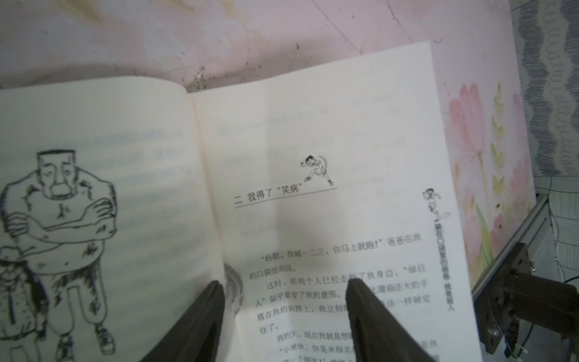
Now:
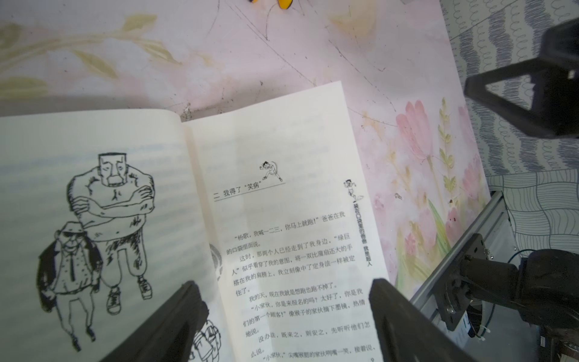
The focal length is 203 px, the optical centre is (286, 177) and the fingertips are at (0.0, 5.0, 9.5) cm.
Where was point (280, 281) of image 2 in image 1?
[321, 320]
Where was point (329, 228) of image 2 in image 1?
[397, 255]
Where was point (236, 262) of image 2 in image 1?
[262, 291]
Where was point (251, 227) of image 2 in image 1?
[285, 246]
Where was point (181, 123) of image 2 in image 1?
[187, 96]
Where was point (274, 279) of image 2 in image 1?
[313, 316]
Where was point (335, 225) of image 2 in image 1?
[406, 251]
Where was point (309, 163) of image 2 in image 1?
[374, 161]
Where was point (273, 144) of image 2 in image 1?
[322, 132]
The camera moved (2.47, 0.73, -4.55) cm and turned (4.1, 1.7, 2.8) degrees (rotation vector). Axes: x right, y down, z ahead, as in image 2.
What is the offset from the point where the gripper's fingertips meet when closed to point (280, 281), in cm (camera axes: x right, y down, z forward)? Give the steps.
In image 1: (321, 320)
Lens distortion: small
With the camera's turn undone = (321, 320) rotated by (-4.1, -1.7, -2.8) degrees = (324, 340)
Shift in y = 340 - 281 = 59 px
Pixels from centre = 340 - 177 = 163 px
Depth = (focal length · move down - pixels from centre · move ahead) / shift = (203 · 0.73 - 163 · (-4.55)) / 59 = (148.19 - (-741.65)) / 59 = 889.84 / 59 = 15.1 cm
Right of the camera ≈ -0.4 cm
Down from the camera ≈ 7.3 cm
From the fingertips = (right, down, depth) - fingertips = (-0.4, 7.3, 15.1) - (0.0, 5.0, 9.5) = (-0.4, 2.3, 5.6) cm
Would the fingertips close on that exact spot? no
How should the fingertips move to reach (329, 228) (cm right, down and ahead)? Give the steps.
In image 1: (397, 255)
Lens distortion: small
With the camera's turn undone = (397, 255) rotated by (-4.1, -1.7, -2.8) degrees = (396, 265)
Shift in x = 396 - 329 = 67 px
Pixels from centre = 396 - 286 = 110 px
Depth = (focal length · move right - pixels from centre · move ahead) / shift = (203 · 2.47 - 110 · (-4.55)) / 67 = (501.41 - (-500.5)) / 67 = 1001.91 / 67 = 15.0 cm
Right of the camera ≈ 3.1 cm
Down from the camera ≈ 3.5 cm
From the fingertips = (right, down, depth) - fingertips = (3.1, 3.5, 15.0) - (0.0, 5.0, 9.5) = (3.1, -1.5, 5.5) cm
Would the fingertips close on that exact spot? no
